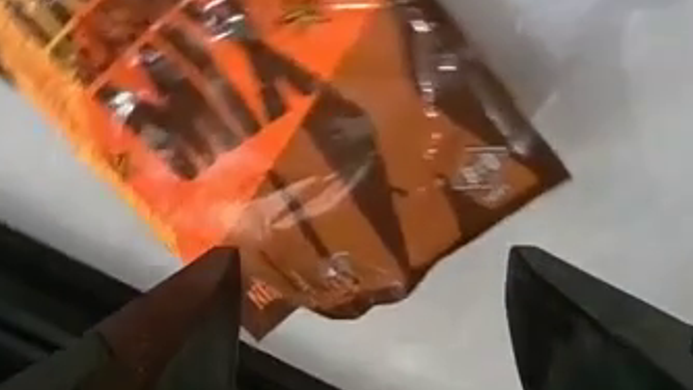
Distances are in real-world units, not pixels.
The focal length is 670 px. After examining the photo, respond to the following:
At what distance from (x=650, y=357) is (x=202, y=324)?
49 mm

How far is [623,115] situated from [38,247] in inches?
4.92

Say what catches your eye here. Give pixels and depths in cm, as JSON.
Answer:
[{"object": "orange taco-mix packet", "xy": [171, 54], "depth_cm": 9.2}]

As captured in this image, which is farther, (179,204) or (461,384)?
(461,384)

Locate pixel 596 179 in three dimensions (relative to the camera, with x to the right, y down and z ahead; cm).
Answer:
(4.3, -0.3, 11.7)

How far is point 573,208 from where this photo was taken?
0.400ft

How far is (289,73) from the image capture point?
92 mm

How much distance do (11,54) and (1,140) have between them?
0.04m

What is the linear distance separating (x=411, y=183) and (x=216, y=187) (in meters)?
0.03

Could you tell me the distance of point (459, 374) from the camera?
0.532 ft

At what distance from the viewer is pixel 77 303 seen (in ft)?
0.51

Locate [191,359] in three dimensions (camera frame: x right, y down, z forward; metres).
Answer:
(-0.017, 0.018, 0.075)

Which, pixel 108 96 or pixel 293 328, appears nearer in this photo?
pixel 108 96

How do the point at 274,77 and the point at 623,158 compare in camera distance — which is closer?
the point at 274,77

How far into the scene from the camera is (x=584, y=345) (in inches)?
3.29

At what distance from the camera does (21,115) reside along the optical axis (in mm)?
127

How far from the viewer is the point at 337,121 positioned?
95mm

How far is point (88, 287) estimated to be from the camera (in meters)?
0.15
